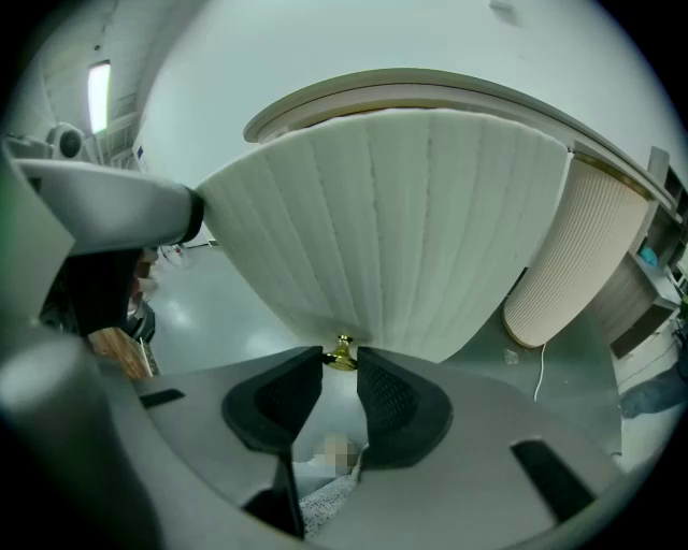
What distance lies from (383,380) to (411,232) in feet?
0.218

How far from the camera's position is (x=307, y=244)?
80 millimetres

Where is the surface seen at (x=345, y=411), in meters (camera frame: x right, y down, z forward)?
(0.008, 0.405, 0.377)

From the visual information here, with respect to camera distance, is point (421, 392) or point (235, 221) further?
point (235, 221)

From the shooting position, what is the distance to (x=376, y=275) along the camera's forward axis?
0.086m

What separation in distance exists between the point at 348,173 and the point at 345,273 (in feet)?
0.164

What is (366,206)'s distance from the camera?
6.3 cm

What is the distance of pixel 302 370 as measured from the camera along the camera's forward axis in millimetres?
68

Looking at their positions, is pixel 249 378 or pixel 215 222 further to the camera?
pixel 215 222

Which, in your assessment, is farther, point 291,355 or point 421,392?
point 291,355

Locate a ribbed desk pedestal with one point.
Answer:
[570, 257]

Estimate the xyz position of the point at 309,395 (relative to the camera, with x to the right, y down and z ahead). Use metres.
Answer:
(-0.018, 0.067, 0.073)

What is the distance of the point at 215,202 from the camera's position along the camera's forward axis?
0.070 metres

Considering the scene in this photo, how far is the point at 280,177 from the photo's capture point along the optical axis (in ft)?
0.194

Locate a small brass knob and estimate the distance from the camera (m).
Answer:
(341, 352), 0.092 m

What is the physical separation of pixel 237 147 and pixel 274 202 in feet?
4.283

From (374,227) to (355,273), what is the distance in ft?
0.093

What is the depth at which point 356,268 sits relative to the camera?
3.32 inches

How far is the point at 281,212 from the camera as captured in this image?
7.0cm
